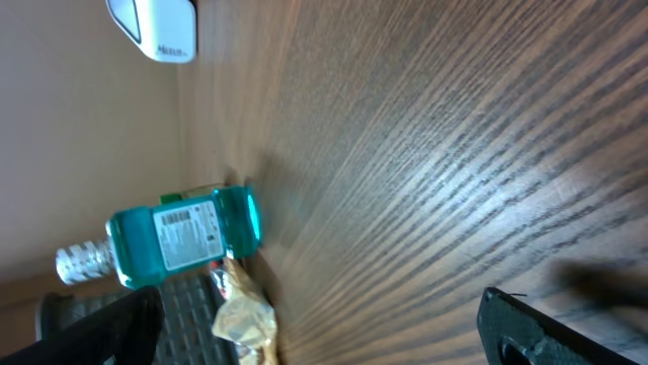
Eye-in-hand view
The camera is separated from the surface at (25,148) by 63.2 centimetres.
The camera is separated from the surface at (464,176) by 11.2 centimetres.
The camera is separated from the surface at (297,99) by 21.0 centimetres.
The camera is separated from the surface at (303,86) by 19.8 centimetres.
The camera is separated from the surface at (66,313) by 51.5 centimetres.
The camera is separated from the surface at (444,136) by 11.5 centimetres.
